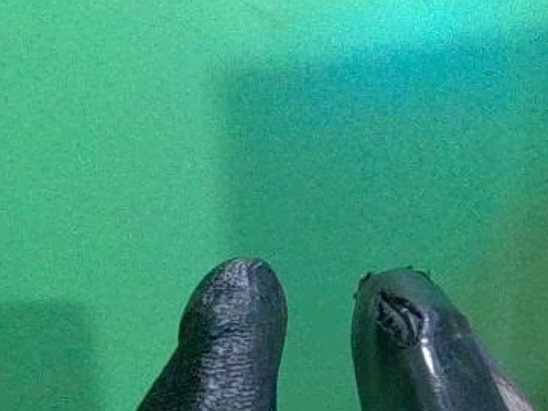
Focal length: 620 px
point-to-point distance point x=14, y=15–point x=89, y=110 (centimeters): 6.9
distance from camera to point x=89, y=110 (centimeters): 37.8
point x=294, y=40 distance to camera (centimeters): 37.7
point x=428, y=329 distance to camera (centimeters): 7.4
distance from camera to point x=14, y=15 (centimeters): 37.1
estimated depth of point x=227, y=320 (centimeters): 7.5
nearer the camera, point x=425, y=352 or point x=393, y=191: point x=425, y=352
